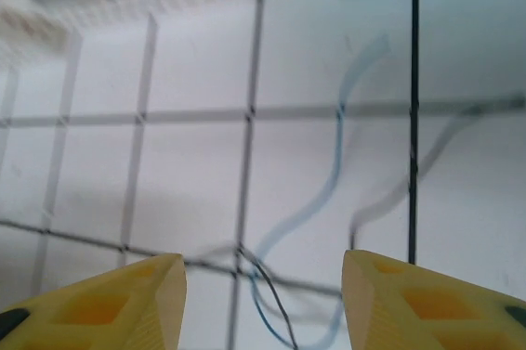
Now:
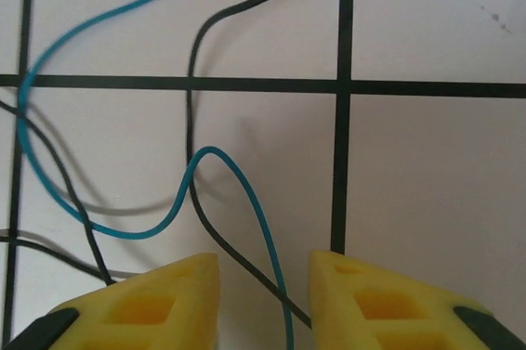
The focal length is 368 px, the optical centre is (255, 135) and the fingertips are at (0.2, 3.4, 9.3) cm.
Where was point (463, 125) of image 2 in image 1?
out of view
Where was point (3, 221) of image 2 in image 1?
[222, 347]
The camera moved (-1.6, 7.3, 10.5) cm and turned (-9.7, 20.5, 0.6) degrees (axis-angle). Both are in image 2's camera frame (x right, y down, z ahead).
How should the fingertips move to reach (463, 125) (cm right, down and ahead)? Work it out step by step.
Match in image 1: out of view, so can't triangulate
Estimated depth ≈ 9.8 cm
Right of the camera = (x - centre x) * depth / focal length = (463 - 255) * 9.8 / 368 = 5.5 cm
Down from the camera = (y - centre y) * depth / focal length = (125 - 135) * 9.8 / 368 = -0.3 cm
Offset = (right, down, depth) - fingertips = (5.5, -0.3, 9.8) - (0.2, 3.4, 9.3) = (5.3, -3.7, 0.5) cm
Would closing now pinch that exact spot? no
